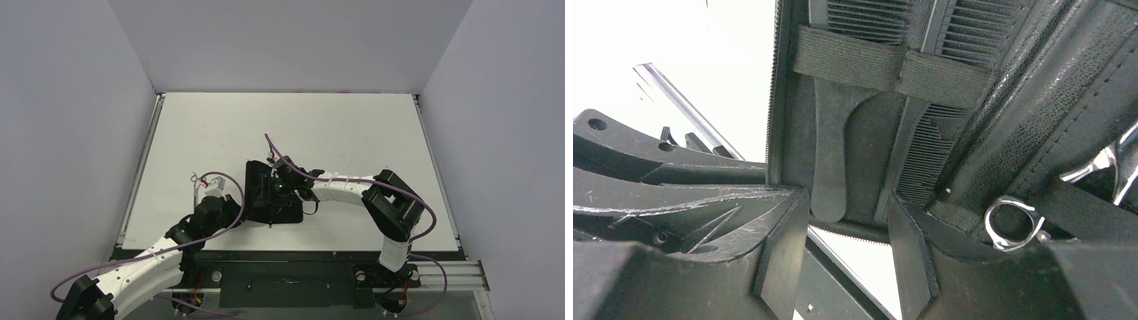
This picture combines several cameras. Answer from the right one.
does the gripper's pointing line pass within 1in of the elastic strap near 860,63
No
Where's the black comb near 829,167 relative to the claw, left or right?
Left
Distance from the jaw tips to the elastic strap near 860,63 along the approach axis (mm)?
28mm
